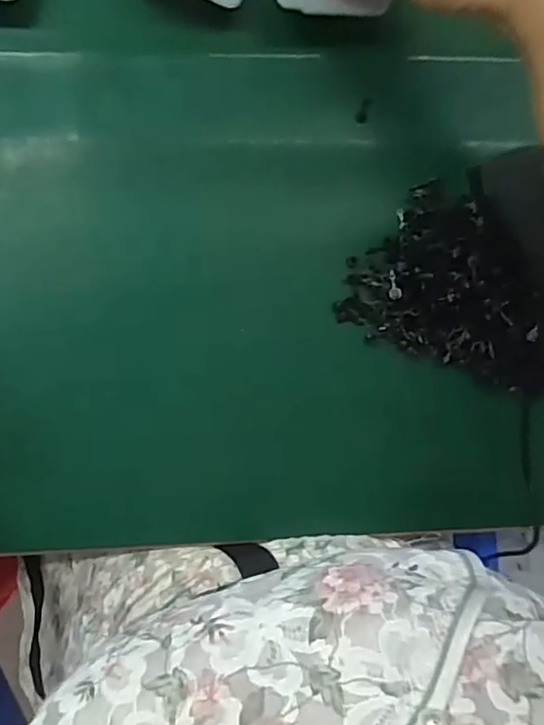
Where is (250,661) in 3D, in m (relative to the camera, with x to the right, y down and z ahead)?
(-0.008, 0.115, 0.219)

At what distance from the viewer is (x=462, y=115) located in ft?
1.33

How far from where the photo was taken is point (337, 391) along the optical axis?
1.534 ft

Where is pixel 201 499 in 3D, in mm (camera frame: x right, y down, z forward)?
(-57, 109, 451)

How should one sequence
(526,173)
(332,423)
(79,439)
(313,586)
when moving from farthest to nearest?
1. (332,423)
2. (79,439)
3. (526,173)
4. (313,586)

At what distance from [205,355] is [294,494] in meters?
0.13

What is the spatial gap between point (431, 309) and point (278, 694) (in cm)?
23.9

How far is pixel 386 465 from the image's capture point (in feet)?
1.48

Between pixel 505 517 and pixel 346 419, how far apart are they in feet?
0.43

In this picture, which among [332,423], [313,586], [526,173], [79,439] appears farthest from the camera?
[332,423]

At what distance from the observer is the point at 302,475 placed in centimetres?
46.4

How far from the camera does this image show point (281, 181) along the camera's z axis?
1.445 ft

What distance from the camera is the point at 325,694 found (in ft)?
0.70

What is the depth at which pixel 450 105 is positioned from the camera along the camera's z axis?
0.40 m

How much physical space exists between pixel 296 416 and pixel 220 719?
0.28m

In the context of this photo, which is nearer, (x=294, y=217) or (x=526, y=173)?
(x=526, y=173)

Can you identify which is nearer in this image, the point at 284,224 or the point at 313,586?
the point at 313,586

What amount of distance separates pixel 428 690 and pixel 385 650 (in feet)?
0.06

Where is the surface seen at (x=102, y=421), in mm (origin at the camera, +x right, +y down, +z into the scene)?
(-130, 45, 426)

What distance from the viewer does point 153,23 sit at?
0.37m

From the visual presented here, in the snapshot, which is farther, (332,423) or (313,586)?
(332,423)

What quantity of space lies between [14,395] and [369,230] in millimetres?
291

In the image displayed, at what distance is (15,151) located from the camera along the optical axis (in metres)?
0.32
